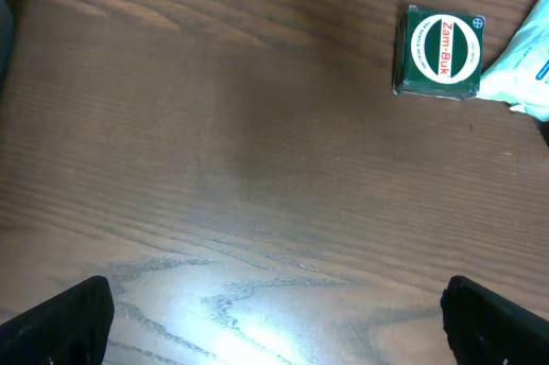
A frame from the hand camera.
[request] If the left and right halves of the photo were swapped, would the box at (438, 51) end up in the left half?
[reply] Yes.
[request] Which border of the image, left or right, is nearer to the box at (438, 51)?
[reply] Right.
